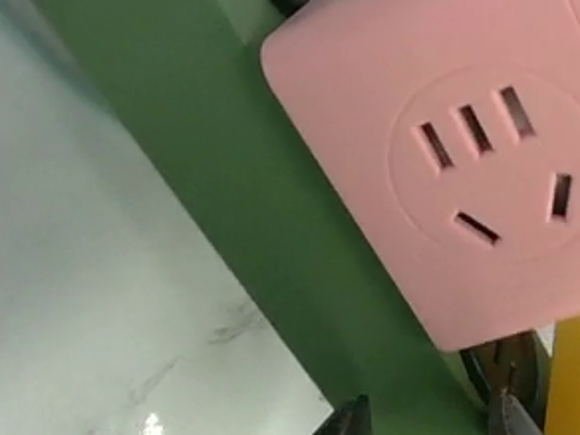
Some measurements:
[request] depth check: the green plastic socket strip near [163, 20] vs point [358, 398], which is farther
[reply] point [358, 398]
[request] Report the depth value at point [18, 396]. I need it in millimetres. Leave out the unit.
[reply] 172
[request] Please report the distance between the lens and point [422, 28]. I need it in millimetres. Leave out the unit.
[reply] 103
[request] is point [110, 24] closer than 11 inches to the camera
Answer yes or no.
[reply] Yes
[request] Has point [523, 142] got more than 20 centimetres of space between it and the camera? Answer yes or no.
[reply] No
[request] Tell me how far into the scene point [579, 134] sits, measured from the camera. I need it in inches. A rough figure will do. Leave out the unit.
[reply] 4
